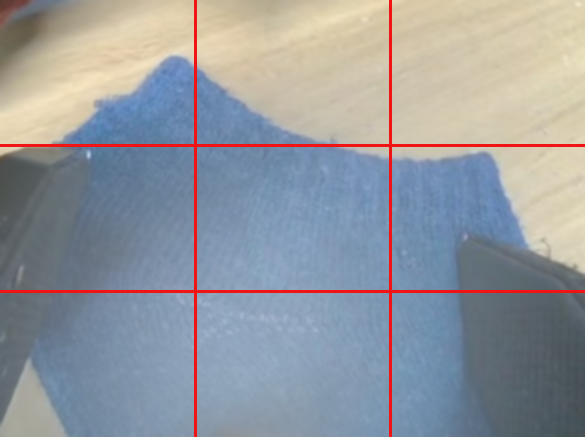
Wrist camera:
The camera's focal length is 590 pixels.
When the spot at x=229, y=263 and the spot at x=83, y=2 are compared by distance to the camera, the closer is the spot at x=229, y=263.
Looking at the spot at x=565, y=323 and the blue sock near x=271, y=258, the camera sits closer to the spot at x=565, y=323.
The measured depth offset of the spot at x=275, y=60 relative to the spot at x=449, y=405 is 1.0 in.
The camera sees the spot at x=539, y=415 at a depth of 3.3 in.
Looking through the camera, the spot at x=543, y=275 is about 3.5 in away.
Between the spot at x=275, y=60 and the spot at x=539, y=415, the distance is 3.2 in.
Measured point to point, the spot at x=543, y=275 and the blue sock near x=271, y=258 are 1.7 in apart.
